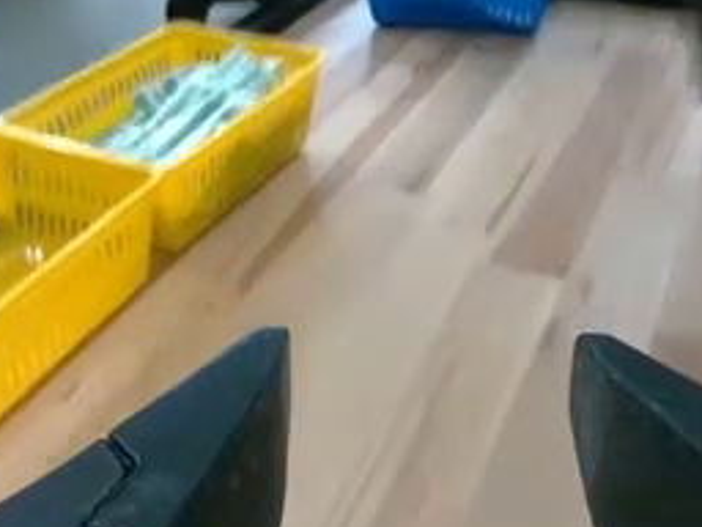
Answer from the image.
Query: Figure out whether the surface at column 157, row 17 or the surface at column 91, row 292 is nearer the camera.
Result: the surface at column 91, row 292
Query: 60 centimeters — is the surface at column 17, row 130 closer than that to the camera?
Result: yes
Query: Report the depth value at the surface at column 577, row 399. I need it in centimeters.
Result: ~10.4 centimeters
Query: Checking: how far is the surface at column 97, row 177 from my camera right now, in centimeters?
Result: ~41.5 centimeters
